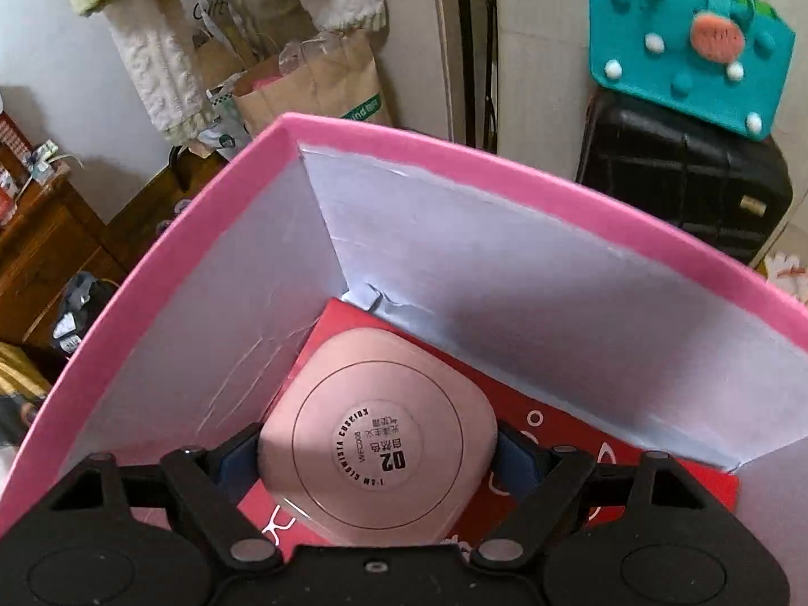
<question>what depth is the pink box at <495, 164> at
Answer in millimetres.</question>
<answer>Around 94 millimetres</answer>
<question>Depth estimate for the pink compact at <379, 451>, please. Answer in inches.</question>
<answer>Around 4.4 inches</answer>
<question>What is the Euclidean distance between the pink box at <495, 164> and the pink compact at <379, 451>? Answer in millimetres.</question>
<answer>Around 81 millimetres</answer>
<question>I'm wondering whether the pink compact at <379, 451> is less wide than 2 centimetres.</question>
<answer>No</answer>
